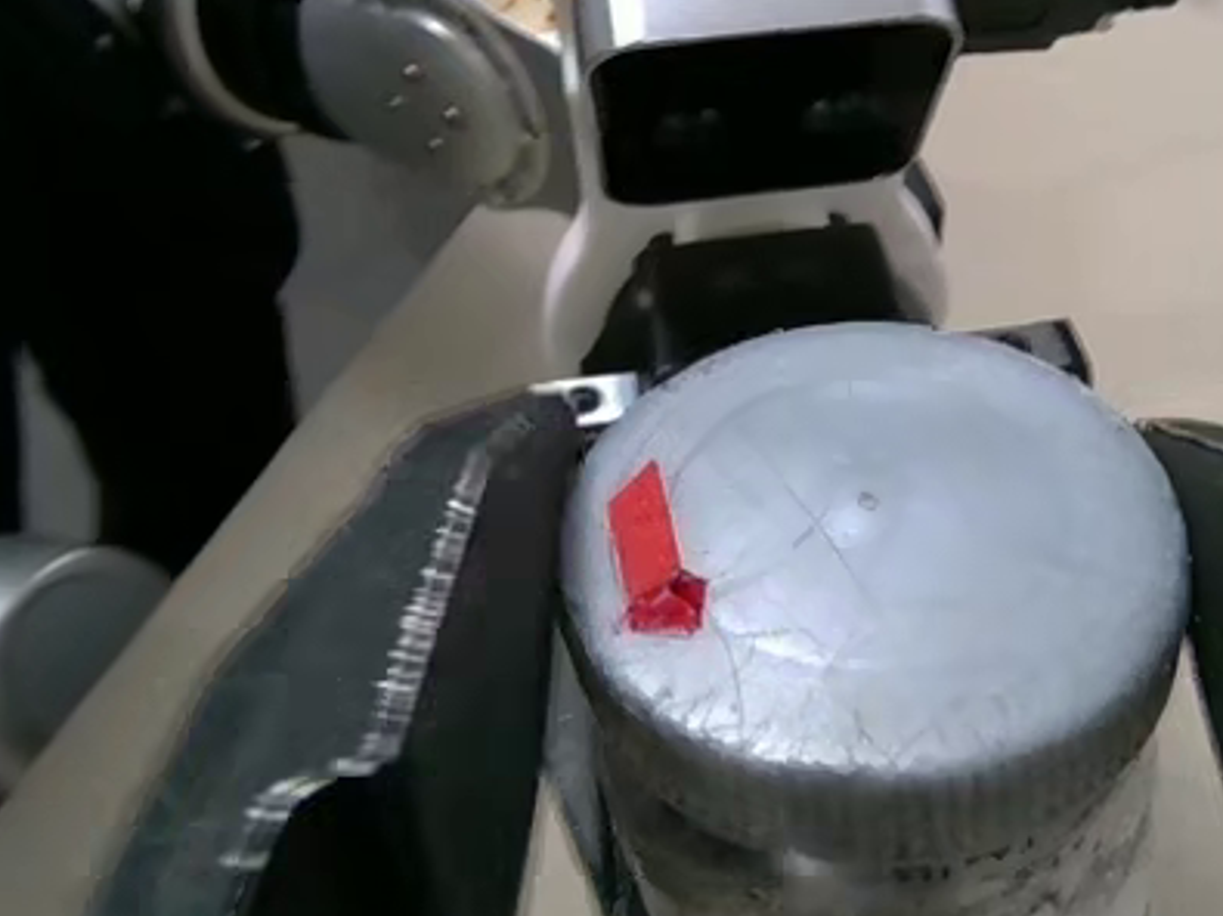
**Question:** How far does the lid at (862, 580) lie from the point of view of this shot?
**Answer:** 8.6 centimeters, roughly.

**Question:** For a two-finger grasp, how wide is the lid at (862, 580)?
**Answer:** Probably around 4.5 centimeters.

